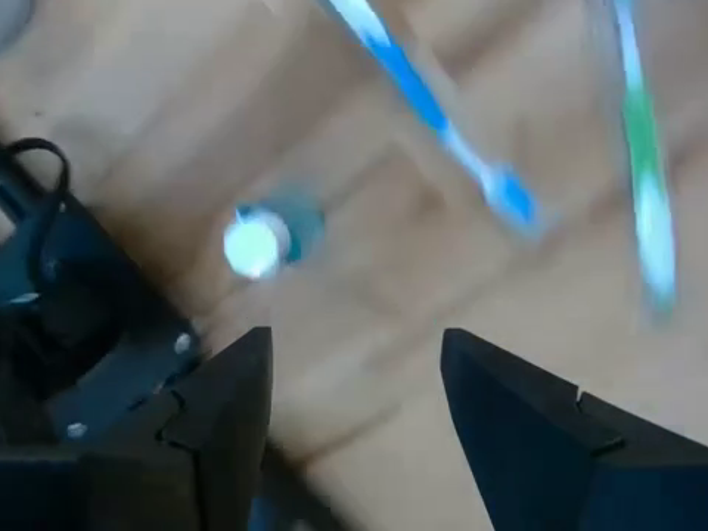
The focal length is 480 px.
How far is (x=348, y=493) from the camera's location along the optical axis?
324mm

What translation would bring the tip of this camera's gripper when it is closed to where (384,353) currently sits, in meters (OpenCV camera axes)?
(0.018, 0.033, 0.183)

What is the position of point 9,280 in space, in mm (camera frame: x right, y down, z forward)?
(-201, 9, 259)

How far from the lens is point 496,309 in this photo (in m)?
0.281

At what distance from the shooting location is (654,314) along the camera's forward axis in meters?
0.277

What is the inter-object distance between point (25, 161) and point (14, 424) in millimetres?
168

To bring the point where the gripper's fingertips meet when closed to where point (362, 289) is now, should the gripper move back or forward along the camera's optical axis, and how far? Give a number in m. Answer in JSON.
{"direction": "forward", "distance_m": 0.172}

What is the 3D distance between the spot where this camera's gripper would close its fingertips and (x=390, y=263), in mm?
170

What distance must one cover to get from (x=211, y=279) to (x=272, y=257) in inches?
4.49

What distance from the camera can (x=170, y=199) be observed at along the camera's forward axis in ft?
0.895

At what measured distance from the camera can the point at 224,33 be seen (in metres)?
0.246

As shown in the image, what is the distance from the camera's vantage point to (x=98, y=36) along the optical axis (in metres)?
0.249

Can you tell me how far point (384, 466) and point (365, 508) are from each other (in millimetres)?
37

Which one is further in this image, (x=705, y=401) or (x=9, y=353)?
(x=705, y=401)

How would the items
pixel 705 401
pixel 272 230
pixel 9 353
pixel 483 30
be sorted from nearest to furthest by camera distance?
pixel 272 230, pixel 9 353, pixel 483 30, pixel 705 401

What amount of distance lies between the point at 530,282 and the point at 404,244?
0.239ft

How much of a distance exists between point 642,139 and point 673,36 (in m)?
0.047

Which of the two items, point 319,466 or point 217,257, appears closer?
point 217,257

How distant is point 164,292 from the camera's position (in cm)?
29.0

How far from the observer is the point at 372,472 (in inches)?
12.51

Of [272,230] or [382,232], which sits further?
[382,232]

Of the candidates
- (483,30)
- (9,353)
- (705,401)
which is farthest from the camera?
(705,401)

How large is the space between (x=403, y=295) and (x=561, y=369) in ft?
0.335

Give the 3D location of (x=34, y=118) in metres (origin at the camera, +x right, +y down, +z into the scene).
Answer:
(-0.187, -0.086, 0.263)

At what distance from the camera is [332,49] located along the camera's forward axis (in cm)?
24.6

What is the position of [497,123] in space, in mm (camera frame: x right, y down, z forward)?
(73, -73, 253)

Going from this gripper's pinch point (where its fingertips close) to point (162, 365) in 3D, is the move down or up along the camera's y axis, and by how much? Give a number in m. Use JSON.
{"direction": "down", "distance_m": 0.040}
